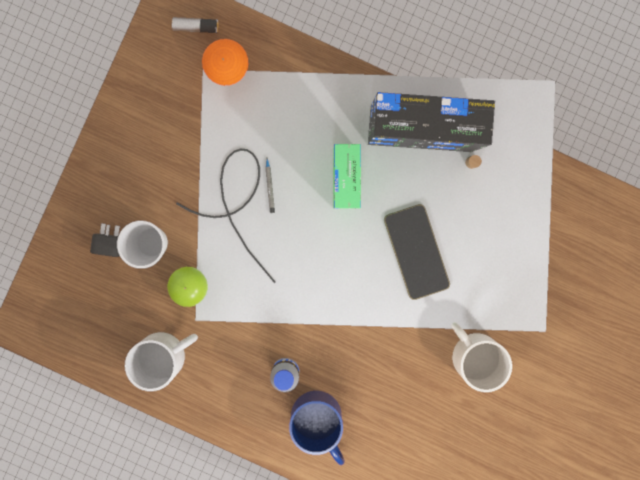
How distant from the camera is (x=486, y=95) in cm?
175.9

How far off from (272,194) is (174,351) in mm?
289

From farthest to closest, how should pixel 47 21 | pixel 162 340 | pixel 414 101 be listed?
pixel 47 21
pixel 162 340
pixel 414 101

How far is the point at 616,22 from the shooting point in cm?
240.0

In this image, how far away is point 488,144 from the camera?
61.04 inches

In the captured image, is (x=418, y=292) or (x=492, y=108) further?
(x=418, y=292)

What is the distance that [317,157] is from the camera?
1.762 meters

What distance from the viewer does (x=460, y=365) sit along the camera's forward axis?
5.490ft

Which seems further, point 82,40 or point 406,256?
point 82,40

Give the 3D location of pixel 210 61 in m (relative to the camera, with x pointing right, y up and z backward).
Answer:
(-0.166, 0.271, -1.697)

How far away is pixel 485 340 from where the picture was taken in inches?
65.98

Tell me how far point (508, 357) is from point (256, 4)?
1082 millimetres

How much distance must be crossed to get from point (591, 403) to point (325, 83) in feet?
2.160

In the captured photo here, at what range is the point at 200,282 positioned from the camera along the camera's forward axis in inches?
67.66

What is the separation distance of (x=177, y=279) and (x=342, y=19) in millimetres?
909

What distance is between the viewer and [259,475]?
242.8cm

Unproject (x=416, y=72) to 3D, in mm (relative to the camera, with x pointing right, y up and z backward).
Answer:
(207, 360, -2403)
